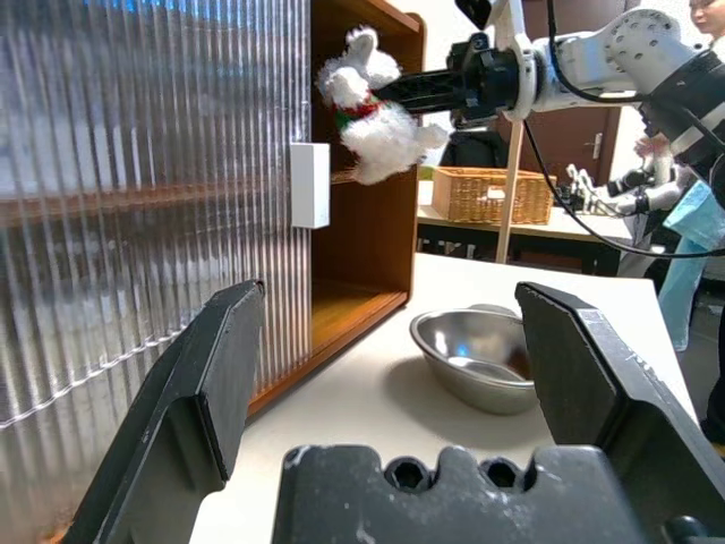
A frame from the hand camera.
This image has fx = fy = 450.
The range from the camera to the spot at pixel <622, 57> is 14in.
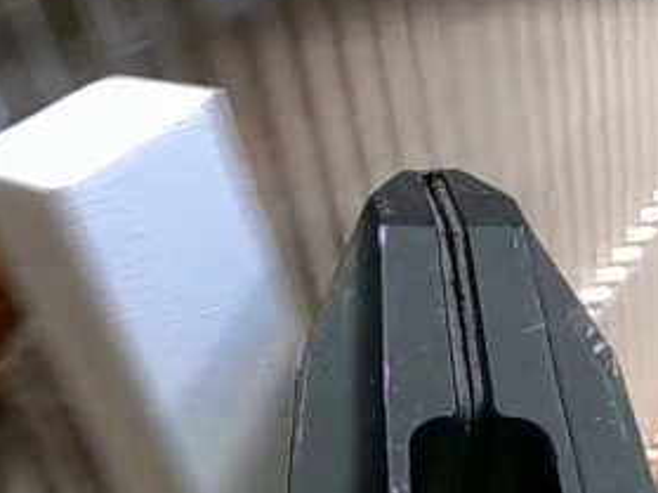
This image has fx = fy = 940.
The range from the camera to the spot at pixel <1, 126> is 4in.
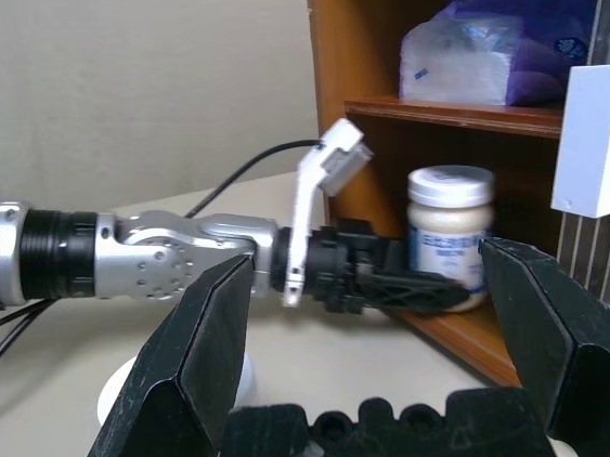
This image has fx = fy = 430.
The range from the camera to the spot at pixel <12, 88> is 31in.
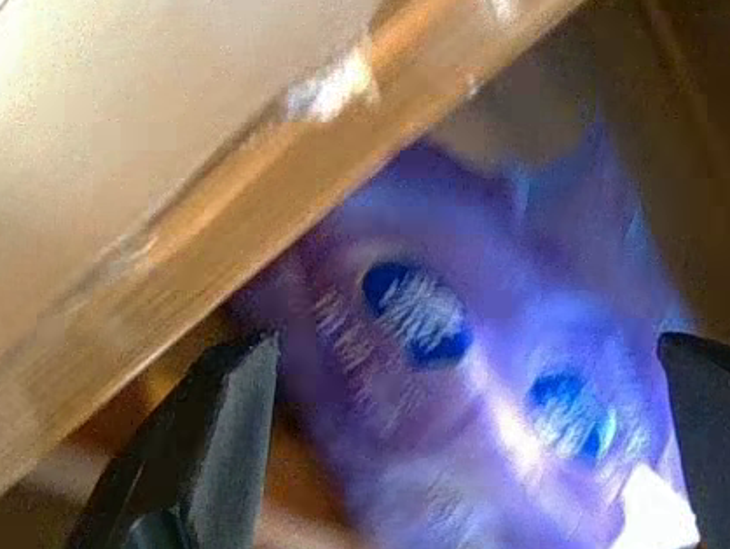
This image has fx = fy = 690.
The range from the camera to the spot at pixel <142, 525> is 3in.
